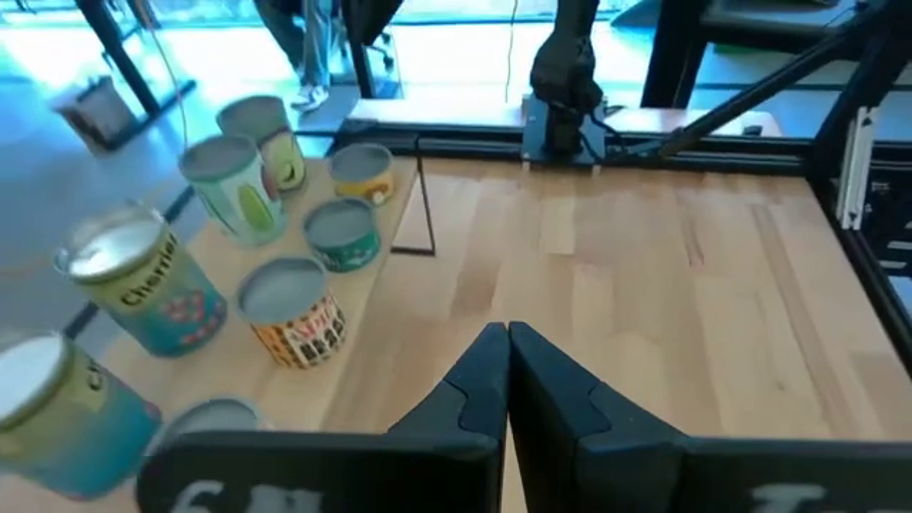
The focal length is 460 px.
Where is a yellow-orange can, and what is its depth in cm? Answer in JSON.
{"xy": [362, 161], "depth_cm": 46.2}
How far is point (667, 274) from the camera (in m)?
0.565
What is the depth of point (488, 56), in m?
2.831
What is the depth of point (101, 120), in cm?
253.3
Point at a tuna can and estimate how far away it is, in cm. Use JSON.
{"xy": [289, 308], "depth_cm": 31.2}
